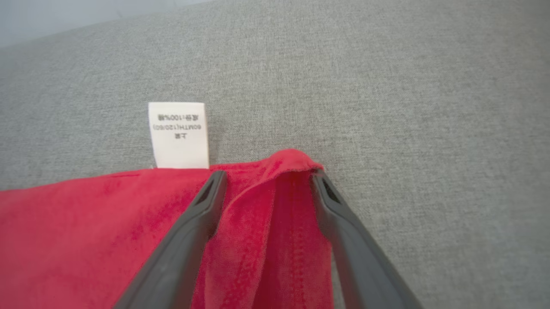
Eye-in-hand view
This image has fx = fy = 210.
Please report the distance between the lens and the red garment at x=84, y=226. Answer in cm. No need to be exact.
The red garment at x=84, y=226 sits 11 cm from the camera.
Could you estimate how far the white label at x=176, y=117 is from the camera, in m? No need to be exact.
The range from the camera to the white label at x=176, y=117 is 0.10 m.
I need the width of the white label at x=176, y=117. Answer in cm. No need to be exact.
The physical width of the white label at x=176, y=117 comes out to 3 cm.
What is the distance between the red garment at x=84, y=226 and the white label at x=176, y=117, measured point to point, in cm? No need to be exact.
The white label at x=176, y=117 lies at a distance from the red garment at x=84, y=226 of about 8 cm.
